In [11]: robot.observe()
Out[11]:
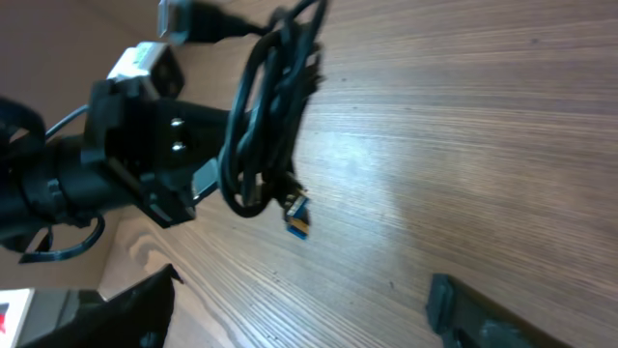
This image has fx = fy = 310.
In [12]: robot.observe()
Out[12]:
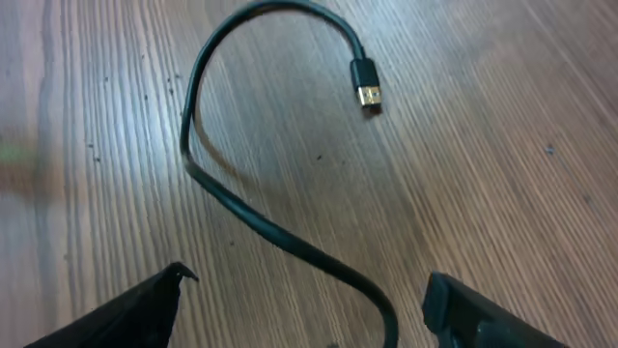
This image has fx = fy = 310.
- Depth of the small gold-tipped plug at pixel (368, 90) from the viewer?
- 0.186 m
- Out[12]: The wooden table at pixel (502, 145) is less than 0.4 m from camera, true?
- yes
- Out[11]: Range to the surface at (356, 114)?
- 0.438 m
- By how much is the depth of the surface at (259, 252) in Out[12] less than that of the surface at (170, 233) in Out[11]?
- 0.475 m
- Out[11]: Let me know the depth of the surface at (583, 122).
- 0.282 m
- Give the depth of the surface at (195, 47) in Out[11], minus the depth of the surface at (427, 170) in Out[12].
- 0.615 m
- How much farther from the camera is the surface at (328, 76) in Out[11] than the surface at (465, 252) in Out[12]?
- 0.324 m
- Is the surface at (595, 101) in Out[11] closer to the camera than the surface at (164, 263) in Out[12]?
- no
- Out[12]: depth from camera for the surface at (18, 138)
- 0.263 m
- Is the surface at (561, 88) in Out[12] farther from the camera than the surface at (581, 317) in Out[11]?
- no
